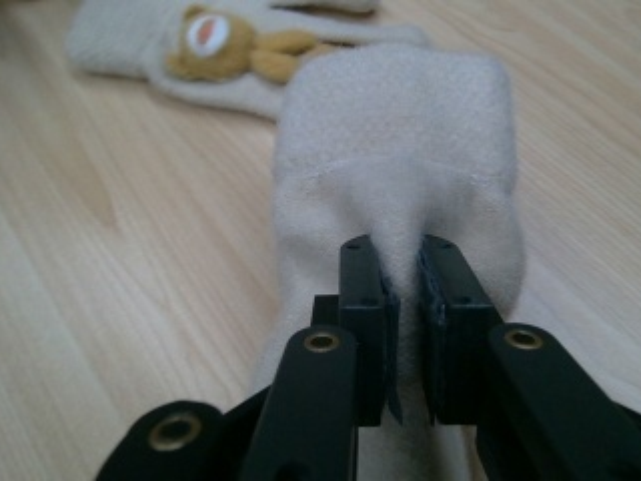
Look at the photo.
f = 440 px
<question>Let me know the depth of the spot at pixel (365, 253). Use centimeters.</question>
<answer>9.5 cm</answer>
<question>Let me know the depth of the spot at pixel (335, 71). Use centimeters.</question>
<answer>14.4 cm</answer>
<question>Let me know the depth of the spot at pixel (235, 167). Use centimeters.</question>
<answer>21.8 cm</answer>
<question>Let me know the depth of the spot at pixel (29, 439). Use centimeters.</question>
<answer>18.1 cm</answer>
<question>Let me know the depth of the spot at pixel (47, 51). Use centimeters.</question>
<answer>26.2 cm</answer>
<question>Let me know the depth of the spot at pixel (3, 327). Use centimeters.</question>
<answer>20.1 cm</answer>
